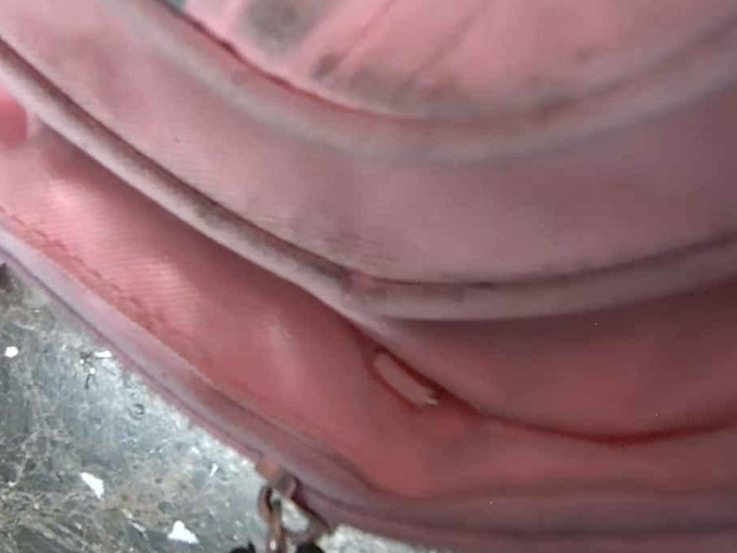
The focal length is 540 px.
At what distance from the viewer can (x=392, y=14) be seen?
2.63 inches

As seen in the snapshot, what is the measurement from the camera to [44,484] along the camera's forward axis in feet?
0.468

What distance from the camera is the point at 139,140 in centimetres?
8.0

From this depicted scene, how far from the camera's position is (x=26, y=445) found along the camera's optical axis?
0.140 meters

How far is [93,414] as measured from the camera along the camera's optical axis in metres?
0.136

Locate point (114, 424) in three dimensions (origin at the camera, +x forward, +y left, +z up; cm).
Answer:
(13.6, 6.8, -3.7)

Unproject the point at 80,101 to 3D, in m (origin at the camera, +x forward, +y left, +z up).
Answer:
(0.078, 0.046, 0.026)

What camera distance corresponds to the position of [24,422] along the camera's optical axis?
0.456 ft

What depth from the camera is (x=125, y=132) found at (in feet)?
0.259

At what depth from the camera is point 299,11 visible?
0.214 ft

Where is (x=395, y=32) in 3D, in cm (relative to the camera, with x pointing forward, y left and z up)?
(6.8, -0.3, 2.8)

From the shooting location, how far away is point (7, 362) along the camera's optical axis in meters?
0.135
